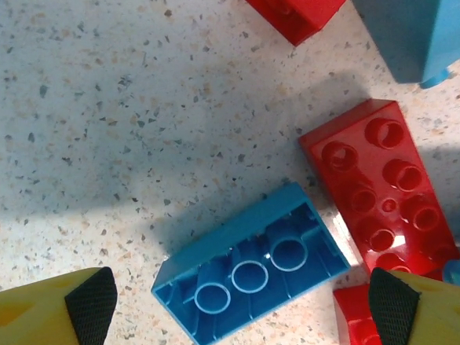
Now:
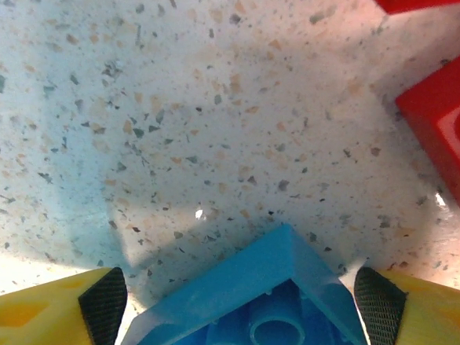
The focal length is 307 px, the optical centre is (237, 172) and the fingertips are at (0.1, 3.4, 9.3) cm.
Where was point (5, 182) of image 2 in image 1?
[33, 166]
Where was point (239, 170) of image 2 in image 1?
[210, 148]
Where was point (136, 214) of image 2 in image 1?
[135, 187]
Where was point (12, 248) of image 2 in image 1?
[30, 224]
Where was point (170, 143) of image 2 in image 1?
[163, 130]
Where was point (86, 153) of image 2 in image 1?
[101, 140]
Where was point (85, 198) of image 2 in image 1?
[97, 176]
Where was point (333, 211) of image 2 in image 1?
[276, 175]
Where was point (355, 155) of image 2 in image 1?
[286, 134]
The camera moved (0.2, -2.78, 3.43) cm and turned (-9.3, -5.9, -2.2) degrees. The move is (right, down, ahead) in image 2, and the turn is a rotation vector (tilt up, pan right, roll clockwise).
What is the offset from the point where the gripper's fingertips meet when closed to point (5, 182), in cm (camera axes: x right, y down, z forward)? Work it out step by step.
In image 1: (33, 166)
Lens distortion: small
With the camera's turn undone = (33, 166) rotated by (9.3, 5.9, 2.2) degrees = (74, 110)
Disparity in y = 110 - 182 = -72 px
Pixels from centre = 110 - 172 = -62 px
Depth = (focal length * move down - pixels from centre * move ahead) / disparity = (307 * (-2.78) - (-62) * 3.43) / (-72) = (-853.46 - (-212.66)) / (-72) = -640.8 / (-72) = 8.9 cm
Right of the camera = (x - centre x) * depth / focal length = (5 - 237) * 8.9 / 307 = -6.7 cm
Down from the camera = (y - centre y) * depth / focal length = (182 - 172) * 8.9 / 307 = 0.3 cm
From the fingertips = (right, down, depth) - fingertips = (-6.7, 0.3, 8.9) - (0.1, 3.4, 9.3) = (-6.8, -3.1, -0.4) cm
Between the fingers? no
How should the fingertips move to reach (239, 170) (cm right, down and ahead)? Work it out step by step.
In image 1: (210, 148)
Lens distortion: small
With the camera's turn undone = (210, 148) rotated by (9.3, 5.9, 2.2) degrees = (243, 96)
Disparity in y = 96 - 170 = -74 px
Pixels from centre = 96 - 172 = -76 px
Depth = (focal length * move down - pixels from centre * move ahead) / disparity = (307 * (-2.78) - (-76) * 3.43) / (-74) = (-853.46 - (-260.68)) / (-74) = -592.78 / (-74) = 8.0 cm
Right of the camera = (x - centre x) * depth / focal length = (239 - 237) * 8.0 / 307 = 0.1 cm
Down from the camera = (y - centre y) * depth / focal length = (170 - 172) * 8.0 / 307 = -0.1 cm
From the fingertips = (right, down, depth) - fingertips = (0.1, -0.1, 8.0) - (0.1, 3.4, 9.3) = (0.0, -3.5, -1.3) cm
Between the fingers? no
